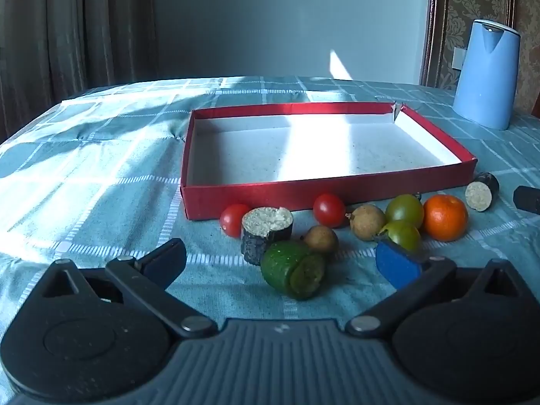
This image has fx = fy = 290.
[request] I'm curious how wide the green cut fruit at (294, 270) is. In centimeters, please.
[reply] About 3.8 cm, judging by the image.
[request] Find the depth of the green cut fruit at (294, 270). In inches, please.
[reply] It's about 6.1 in away.
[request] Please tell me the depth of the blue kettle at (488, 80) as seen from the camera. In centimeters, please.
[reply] Approximately 46.9 cm.
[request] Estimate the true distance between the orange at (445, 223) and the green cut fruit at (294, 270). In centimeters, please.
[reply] Roughly 13.6 cm in a straight line.
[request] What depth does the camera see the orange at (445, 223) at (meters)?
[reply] The camera is 0.204 m from the orange at (445, 223).
